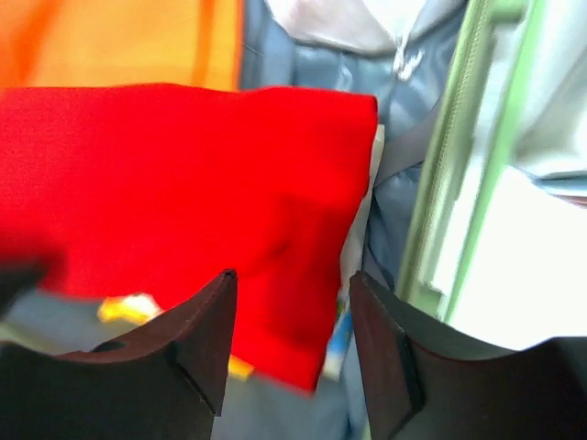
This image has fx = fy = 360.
The gripper should back off from the orange garment at pixel <76, 43>; which way should it move sideways?
Answer:
right
Quick one: is the red garment at pixel <151, 188> right or left of the gripper in the frame?
Answer:
left
Considering only the image's vertical axis, to reach the red garment at pixel <151, 188>, which way does the orange garment at pixel <76, 43> need to move?
Answer:
down
